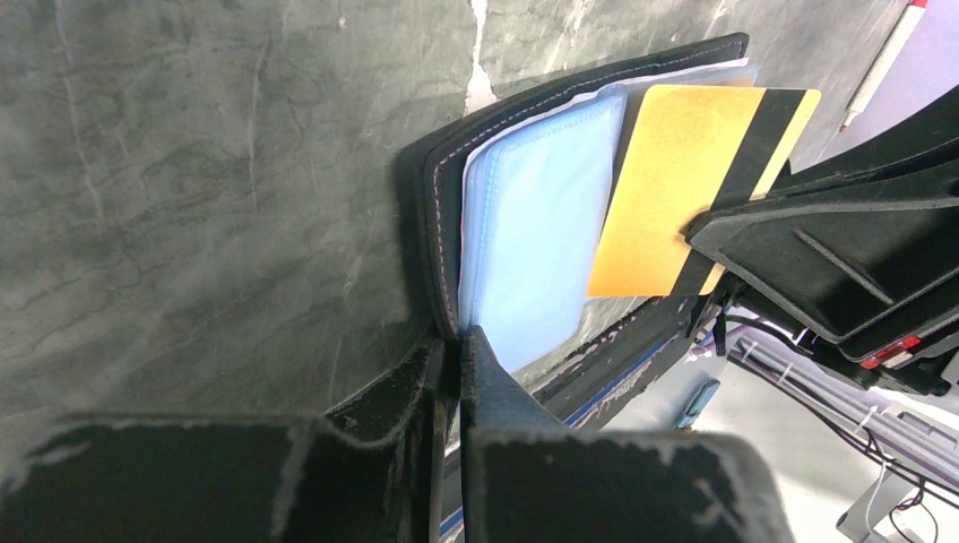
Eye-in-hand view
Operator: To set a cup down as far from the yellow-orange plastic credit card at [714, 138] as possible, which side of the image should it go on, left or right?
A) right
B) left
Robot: B)
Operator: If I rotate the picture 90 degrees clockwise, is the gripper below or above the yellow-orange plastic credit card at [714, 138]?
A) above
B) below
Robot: A)
